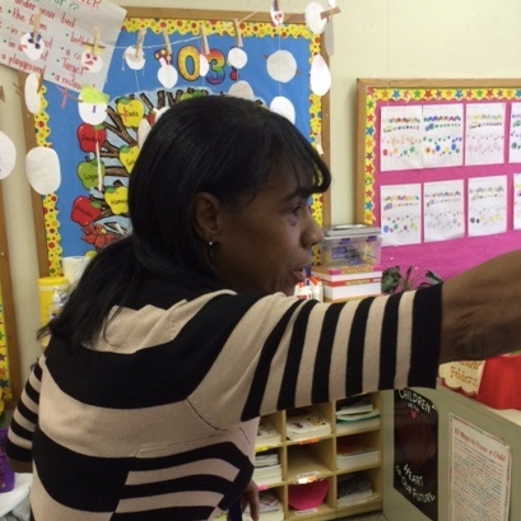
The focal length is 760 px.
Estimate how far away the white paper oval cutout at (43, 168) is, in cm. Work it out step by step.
Endpoints: (42, 146), (42, 195)
Physical size ≈ 18.7 cm
Size in pixels = 195 − 146 = 49 px
Depth = focal length × physical size ÷ size in pixels = 760 × 18.7 ÷ 49 = 290.0 cm
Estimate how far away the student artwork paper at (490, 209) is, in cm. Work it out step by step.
Endpoints: (487, 176), (487, 235)
Physical size ≈ 29.7 cm
Size in pixels = 235 − 176 = 59 px
Depth = focal length × physical size ÷ size in pixels = 760 × 29.7 ÷ 59 = 382.6 cm
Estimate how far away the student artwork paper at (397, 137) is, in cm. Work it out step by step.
Endpoints: (401, 105), (401, 170)
Physical size ≈ 30.7 cm
Size in pixels = 170 − 105 = 65 px
Depth = focal length × physical size ÷ size in pixels = 760 × 30.7 ÷ 65 = 359.0 cm
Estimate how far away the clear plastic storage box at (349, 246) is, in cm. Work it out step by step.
Endpoints: (318, 246), (381, 246)
Physical size ≈ 28.2 cm
Size in pixels = 381 − 318 = 63 px
Depth = focal length × physical size ÷ size in pixels = 760 × 28.2 ÷ 63 = 340.2 cm
